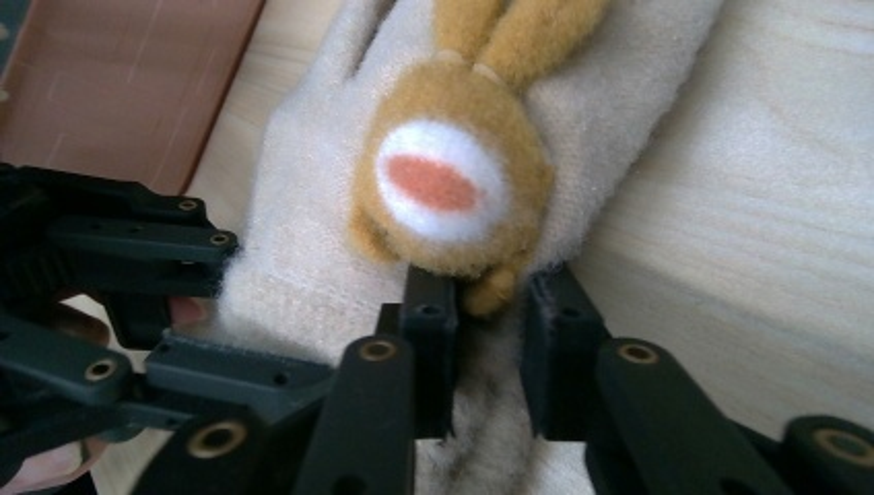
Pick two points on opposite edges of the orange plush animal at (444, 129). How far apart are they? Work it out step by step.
Real span ≈ 3.7 cm
Endpoints: (377, 110), (545, 159)
Span in the image = √((545 − 377)² + (159 − 110)²) = 175 px
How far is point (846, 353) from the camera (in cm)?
7.7
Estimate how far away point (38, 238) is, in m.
0.125
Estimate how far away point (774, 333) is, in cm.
8.3
